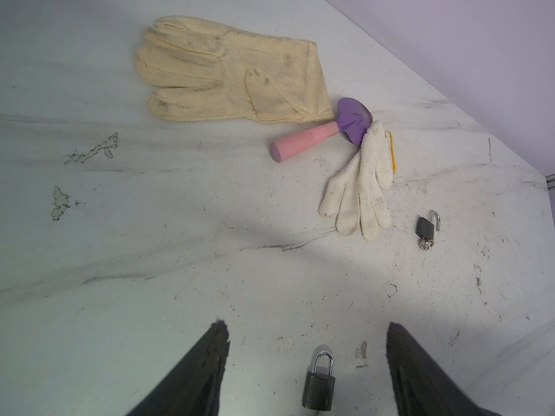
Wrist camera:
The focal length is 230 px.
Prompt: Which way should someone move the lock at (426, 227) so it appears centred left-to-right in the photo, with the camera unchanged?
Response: Left

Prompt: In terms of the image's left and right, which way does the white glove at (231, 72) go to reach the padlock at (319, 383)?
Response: Right

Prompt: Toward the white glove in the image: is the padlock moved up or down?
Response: Up

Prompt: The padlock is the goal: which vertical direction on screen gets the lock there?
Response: Down

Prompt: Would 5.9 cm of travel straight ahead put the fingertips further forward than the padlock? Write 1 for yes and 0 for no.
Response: 0

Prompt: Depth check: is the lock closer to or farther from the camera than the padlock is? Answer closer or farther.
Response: Farther

